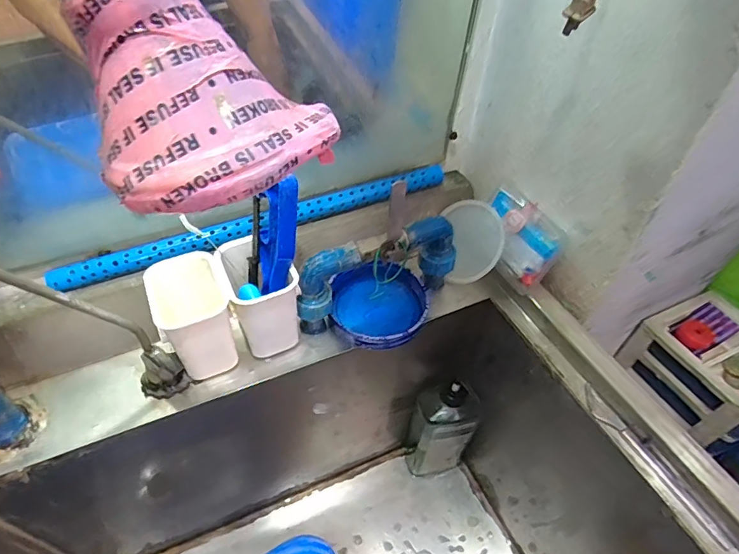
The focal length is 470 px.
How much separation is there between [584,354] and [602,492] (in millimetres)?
352

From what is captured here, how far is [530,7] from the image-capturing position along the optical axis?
0.494 m

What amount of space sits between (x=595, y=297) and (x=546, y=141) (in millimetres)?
183

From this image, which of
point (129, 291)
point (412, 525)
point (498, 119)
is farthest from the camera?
point (412, 525)

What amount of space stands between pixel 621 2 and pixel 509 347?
1.261ft

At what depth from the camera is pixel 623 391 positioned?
0.495 m

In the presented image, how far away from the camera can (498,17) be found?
0.534 meters

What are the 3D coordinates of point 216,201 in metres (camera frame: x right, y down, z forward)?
(-0.040, -0.020, 0.119)

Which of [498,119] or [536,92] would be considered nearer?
[536,92]

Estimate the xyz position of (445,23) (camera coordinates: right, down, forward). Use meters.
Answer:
(0.098, -0.334, 0.628)

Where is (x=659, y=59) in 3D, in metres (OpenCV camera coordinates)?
(0.236, -0.178, 0.405)

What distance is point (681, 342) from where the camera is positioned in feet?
2.130

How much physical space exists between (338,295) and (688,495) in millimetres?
392

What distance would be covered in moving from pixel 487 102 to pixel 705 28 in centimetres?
25.1

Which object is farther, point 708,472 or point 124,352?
point 124,352

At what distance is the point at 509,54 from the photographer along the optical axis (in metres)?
0.541

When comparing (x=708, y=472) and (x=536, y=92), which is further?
(x=536, y=92)

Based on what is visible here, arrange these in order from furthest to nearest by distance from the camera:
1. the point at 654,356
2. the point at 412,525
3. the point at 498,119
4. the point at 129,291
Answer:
1. the point at 412,525
2. the point at 654,356
3. the point at 498,119
4. the point at 129,291

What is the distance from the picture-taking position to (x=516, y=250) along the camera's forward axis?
0.576 metres

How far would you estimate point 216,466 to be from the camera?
2.779ft

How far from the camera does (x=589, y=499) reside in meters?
0.771

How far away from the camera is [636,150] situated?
0.449 m

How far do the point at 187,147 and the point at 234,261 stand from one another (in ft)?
1.327
